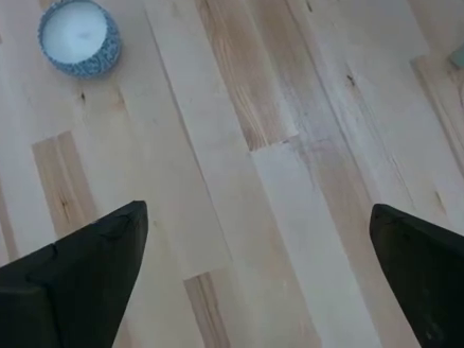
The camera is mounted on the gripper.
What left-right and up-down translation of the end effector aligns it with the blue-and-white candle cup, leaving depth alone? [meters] left: 0.13 metres / up: 0.05 metres
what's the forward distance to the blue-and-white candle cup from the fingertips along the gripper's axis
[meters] roughly 0.20 metres
